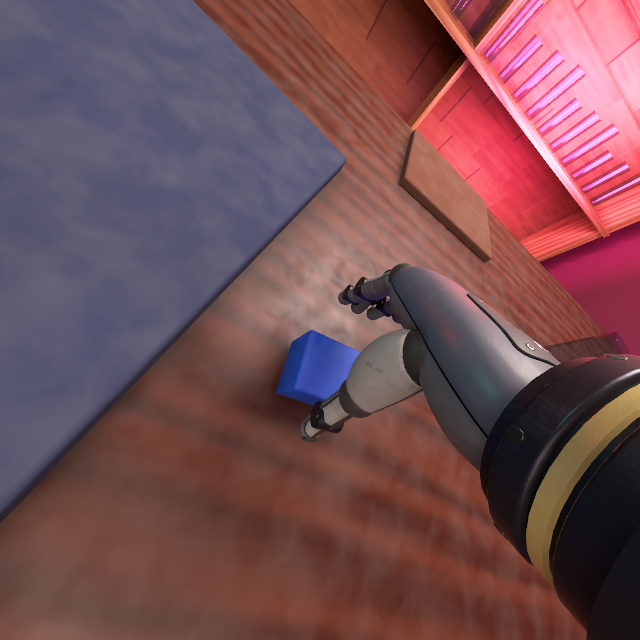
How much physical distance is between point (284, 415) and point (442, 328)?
19.4cm

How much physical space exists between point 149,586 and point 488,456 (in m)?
0.234

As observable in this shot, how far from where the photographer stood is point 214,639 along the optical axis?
0.530 ft

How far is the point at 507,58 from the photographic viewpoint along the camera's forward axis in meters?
1.349

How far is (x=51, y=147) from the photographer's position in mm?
184

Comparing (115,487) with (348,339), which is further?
(348,339)

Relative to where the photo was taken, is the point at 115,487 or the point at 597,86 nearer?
the point at 115,487

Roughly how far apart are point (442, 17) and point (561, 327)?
154.4 centimetres

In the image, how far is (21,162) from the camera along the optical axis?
171 mm

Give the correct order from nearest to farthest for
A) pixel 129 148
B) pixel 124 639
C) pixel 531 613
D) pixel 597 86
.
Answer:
pixel 124 639, pixel 129 148, pixel 531 613, pixel 597 86

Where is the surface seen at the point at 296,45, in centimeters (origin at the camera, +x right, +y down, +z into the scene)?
(-5.0, -58.5, 49.1)

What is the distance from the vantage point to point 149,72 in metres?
0.252

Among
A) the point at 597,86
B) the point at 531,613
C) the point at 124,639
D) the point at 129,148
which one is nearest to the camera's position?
the point at 124,639

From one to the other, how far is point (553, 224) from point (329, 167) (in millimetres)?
2626

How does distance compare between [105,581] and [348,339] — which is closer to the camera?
[105,581]

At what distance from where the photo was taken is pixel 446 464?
32.0 centimetres

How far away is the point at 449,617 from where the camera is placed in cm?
25.1

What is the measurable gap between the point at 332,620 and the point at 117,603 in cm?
16.8

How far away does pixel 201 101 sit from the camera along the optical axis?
276 millimetres

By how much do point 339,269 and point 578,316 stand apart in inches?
44.98

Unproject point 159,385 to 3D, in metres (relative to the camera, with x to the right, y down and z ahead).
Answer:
(-0.134, 0.055, 0.192)

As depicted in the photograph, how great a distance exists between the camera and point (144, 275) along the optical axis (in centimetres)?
18.7

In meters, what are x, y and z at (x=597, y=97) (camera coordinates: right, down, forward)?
(1.647, -1.321, 1.368)
